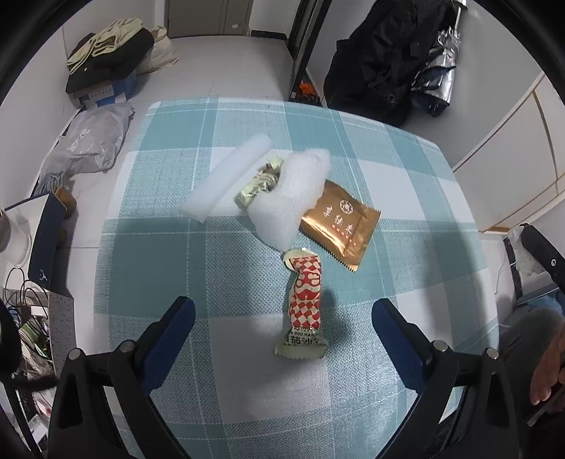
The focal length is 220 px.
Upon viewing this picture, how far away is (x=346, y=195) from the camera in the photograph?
5.91 inches

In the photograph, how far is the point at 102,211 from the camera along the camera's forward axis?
0.45 m

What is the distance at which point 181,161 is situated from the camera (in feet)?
0.45

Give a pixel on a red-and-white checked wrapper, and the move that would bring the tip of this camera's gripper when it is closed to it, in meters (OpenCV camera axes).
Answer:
(304,300), offset (0.012, -0.003, -0.019)

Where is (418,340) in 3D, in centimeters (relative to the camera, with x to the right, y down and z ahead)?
(5.3, 3.9, 6.5)

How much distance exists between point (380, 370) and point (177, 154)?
0.21m

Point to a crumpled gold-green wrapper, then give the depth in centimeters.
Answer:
[259,182], 12.6 centimeters

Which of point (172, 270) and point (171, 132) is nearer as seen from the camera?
point (172, 270)

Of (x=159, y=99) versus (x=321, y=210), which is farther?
(x=159, y=99)

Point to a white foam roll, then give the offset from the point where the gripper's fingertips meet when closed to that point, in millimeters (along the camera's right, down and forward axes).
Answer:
[225,178], offset (-37, -75, 5)

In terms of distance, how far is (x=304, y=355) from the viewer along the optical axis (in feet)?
0.34

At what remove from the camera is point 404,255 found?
152 millimetres

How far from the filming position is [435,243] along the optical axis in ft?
0.55

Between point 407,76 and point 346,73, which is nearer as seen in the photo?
point 407,76

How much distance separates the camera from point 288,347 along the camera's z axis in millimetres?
104

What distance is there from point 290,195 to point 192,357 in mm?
103

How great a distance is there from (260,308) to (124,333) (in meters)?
0.08

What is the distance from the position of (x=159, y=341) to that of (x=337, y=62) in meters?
0.57

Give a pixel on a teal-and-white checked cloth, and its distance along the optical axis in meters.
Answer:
(219,268), 0.117 meters

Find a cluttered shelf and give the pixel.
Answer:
(31, 318)

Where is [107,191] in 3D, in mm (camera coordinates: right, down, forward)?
(-507, -143, 469)

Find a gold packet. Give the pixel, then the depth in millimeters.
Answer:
(339,224), 139 millimeters

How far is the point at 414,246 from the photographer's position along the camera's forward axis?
15.8cm
